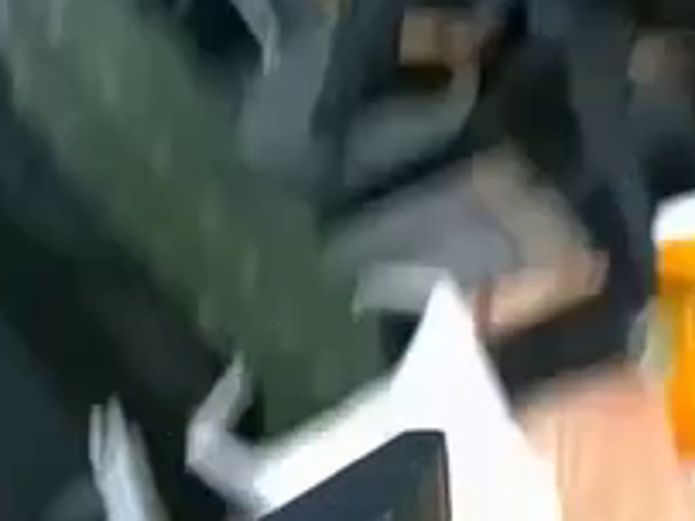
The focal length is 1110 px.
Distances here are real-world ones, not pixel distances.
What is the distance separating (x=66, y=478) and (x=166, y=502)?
0.271 feet

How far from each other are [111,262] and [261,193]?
0.584ft

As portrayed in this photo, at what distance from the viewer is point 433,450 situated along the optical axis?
0.103m

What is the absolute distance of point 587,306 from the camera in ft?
2.346

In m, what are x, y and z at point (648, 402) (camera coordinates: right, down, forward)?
(0.173, 0.083, 0.624)

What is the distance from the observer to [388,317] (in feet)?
1.872

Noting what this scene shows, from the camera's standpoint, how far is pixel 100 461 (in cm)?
73.4

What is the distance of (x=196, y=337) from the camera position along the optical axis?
2.308 ft

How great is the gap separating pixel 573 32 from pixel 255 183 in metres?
0.234

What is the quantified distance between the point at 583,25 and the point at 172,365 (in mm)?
450

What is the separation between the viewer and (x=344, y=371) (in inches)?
21.13

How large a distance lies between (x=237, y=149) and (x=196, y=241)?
0.046 metres

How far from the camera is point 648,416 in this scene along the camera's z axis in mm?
612

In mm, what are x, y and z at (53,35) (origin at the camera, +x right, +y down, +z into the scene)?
(-115, -91, 498)

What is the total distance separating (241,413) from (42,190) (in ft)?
0.641

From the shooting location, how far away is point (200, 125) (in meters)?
0.515

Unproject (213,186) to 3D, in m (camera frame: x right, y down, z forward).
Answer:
(-0.054, -0.032, 0.514)

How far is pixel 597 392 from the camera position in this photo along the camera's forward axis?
65.9 centimetres
